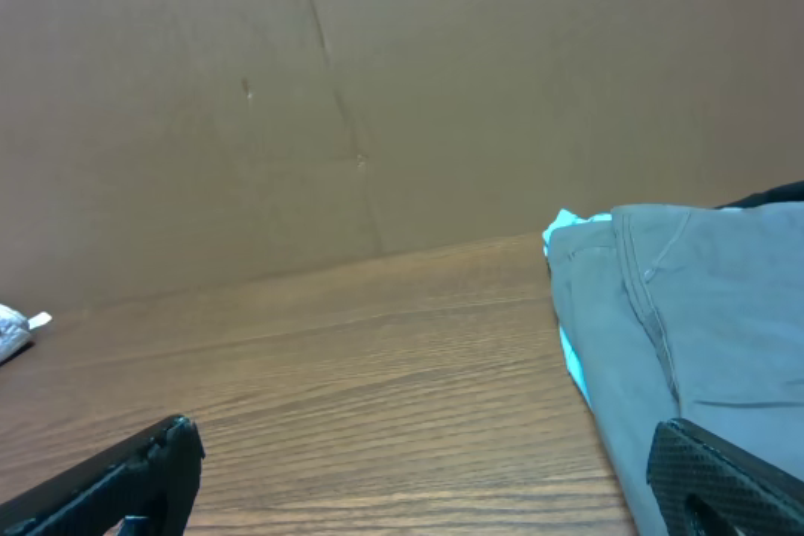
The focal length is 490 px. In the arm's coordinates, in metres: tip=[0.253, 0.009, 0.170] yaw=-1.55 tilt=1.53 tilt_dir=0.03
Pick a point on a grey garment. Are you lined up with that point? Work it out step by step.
Grey garment: pixel (731, 314)
Spot straight below the gripper: below the picture
Gap right in the picture: about 0.176 m
Gap up in the picture: about 0.198 m
Picture right, in the arm's axes = (cos(yaw), sin(yaw)) = (cos(-1.55), sin(-1.55)) = (0.021, -1.000)
Picture up, in the arm's axes = (-sin(yaw), cos(yaw)) = (1.000, 0.021)
Move = gap right * picture right + gap up * picture up = 0.176 * (0.021, -1.000) + 0.198 * (1.000, 0.021) = (0.202, -0.172) m
Goal = tip + move = (0.253, 0.009) + (0.202, -0.172) = (0.455, -0.163) m
Distance to move = sqrt(0.202^2 + (-0.172)^2) = 0.265 m
Lined up (within 0.02 m)? 0.265 >= 0.02, so no
